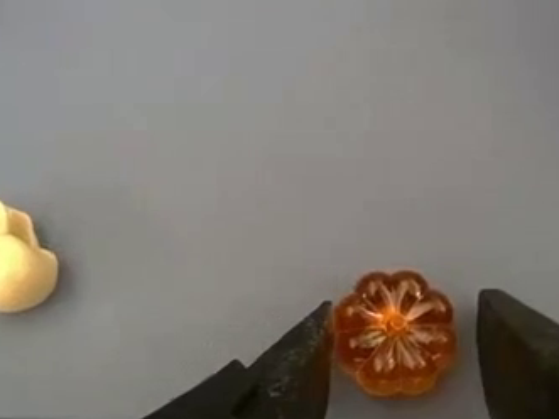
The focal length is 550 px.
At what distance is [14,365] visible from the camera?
11.2 centimetres

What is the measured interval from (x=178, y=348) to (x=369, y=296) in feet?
0.128

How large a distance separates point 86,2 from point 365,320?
0.106 meters

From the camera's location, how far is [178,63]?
13.5 cm

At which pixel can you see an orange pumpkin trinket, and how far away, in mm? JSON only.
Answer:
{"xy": [390, 333], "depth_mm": 99}

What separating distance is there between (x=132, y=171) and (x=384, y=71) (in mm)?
62

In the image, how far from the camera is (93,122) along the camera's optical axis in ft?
0.430

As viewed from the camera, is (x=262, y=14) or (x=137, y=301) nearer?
(x=137, y=301)

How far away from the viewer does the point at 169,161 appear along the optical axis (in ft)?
0.411

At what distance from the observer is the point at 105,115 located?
0.431 ft

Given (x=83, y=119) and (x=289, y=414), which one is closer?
(x=289, y=414)

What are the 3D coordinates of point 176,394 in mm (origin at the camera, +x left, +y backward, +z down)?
(19, -107, 35)

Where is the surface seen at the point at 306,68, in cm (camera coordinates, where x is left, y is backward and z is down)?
(-0.7, -13.1, -3.4)

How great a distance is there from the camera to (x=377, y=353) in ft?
0.323

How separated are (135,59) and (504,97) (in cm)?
8.8

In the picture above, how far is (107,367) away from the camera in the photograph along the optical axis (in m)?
0.110

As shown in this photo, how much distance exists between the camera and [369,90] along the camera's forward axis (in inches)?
5.02
